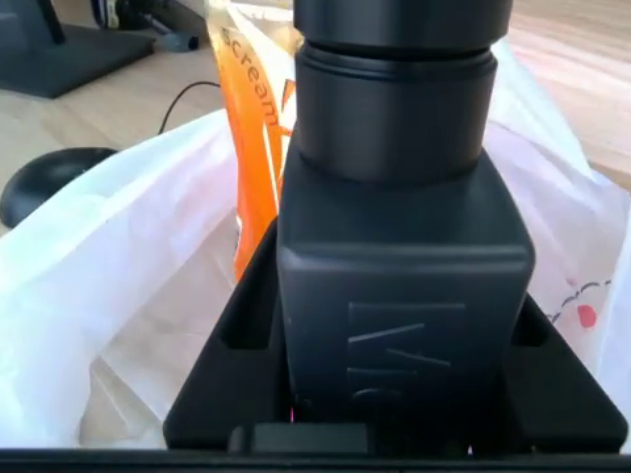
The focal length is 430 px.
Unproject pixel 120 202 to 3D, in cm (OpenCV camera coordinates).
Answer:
(-8.0, -1.4, 18.1)

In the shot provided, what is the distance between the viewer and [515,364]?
0.245 ft

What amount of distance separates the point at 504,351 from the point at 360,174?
0.119 feet

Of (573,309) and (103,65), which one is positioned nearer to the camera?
(573,309)

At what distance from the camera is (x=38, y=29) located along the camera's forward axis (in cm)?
46.8

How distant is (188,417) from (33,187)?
0.805 feet

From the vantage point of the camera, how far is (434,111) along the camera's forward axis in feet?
0.202

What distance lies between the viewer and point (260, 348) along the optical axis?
8.2 cm

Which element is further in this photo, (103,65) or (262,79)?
(103,65)

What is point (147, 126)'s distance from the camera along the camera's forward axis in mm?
354

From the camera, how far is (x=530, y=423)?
0.064 meters

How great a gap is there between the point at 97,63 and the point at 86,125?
0.118 meters

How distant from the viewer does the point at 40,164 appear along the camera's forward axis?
0.267 m

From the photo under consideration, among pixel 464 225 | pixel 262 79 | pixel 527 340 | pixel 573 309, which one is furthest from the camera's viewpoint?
pixel 573 309

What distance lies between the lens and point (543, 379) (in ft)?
0.236

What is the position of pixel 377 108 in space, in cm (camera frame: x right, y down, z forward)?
(0.9, -1.8, 6.2)

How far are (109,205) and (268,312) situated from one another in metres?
0.121

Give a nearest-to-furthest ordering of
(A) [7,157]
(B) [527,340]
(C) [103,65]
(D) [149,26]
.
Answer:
(B) [527,340], (A) [7,157], (C) [103,65], (D) [149,26]

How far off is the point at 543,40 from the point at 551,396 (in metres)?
0.322

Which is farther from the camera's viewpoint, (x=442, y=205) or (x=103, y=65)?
(x=103, y=65)

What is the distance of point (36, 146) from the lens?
1.081 feet

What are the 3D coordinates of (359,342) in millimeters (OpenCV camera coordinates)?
(7, 16, 65)

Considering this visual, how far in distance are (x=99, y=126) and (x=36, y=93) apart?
0.302 ft
